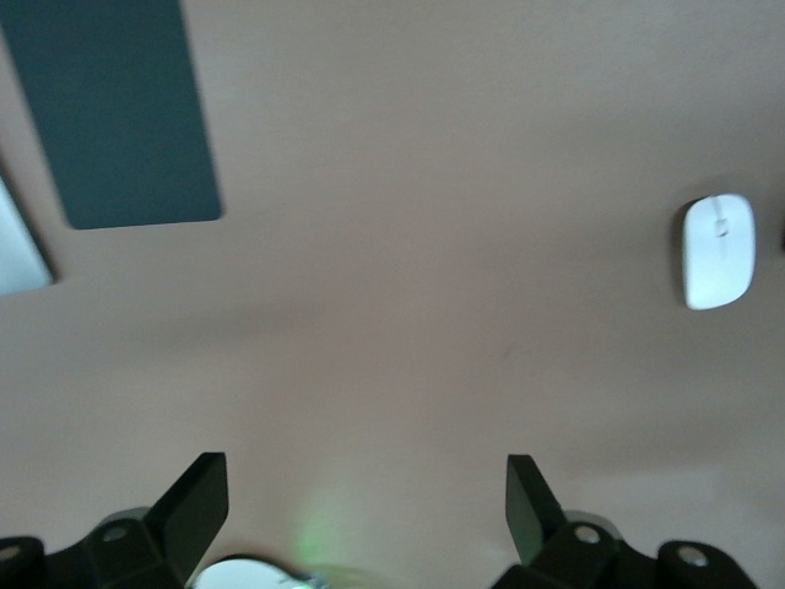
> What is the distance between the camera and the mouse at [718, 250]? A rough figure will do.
It's 43cm away.
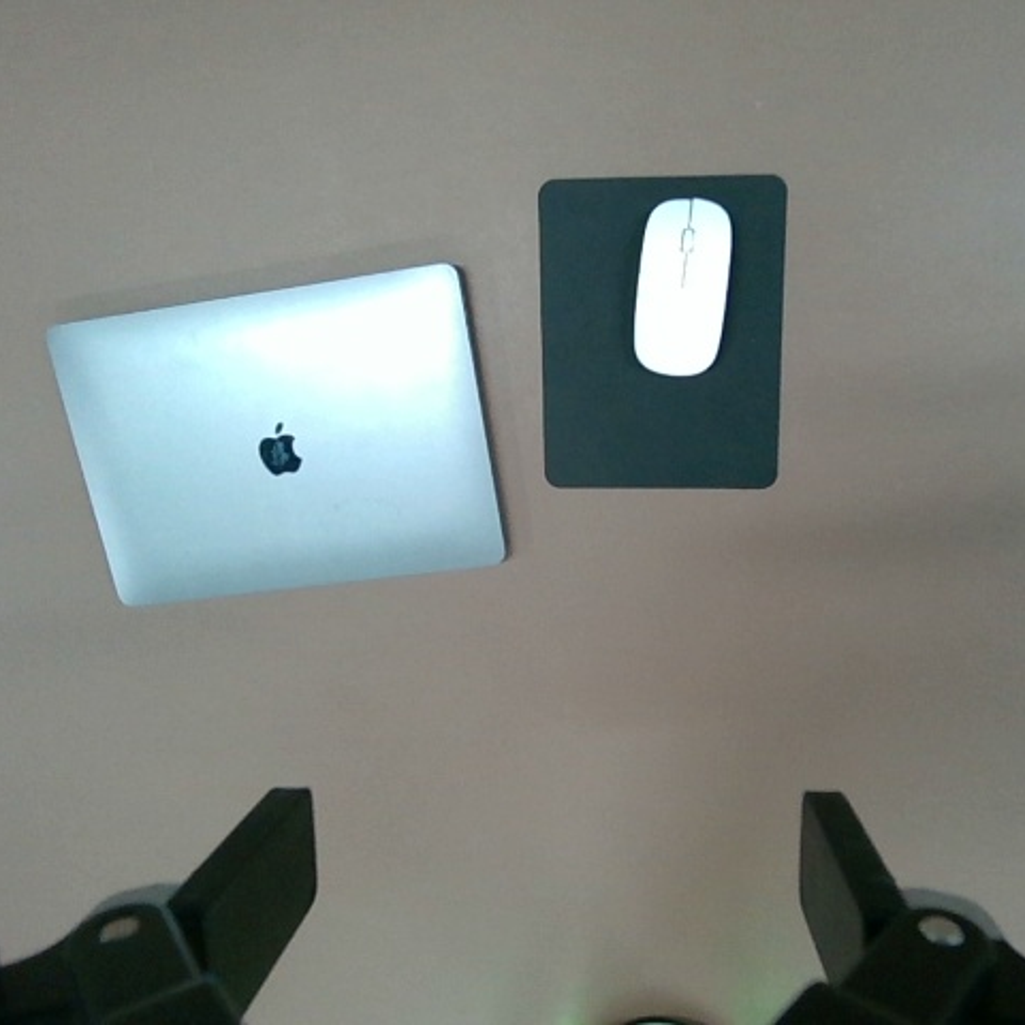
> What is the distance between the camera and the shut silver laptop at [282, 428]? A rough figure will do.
It's 59cm away.
